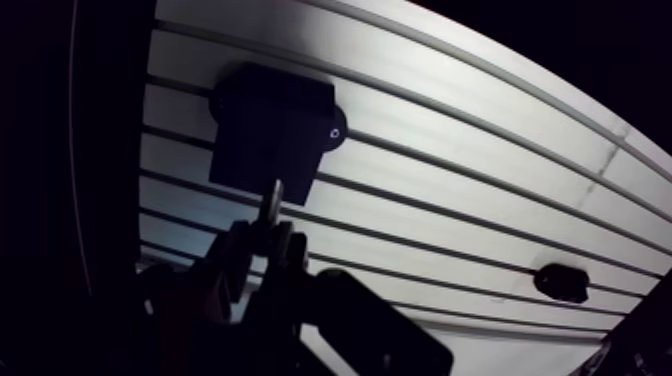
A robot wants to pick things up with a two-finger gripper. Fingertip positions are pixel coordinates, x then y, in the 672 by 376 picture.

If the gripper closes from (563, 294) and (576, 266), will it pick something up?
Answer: Yes

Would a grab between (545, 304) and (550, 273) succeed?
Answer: No

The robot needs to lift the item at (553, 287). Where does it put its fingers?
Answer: [[544, 298], [570, 261]]

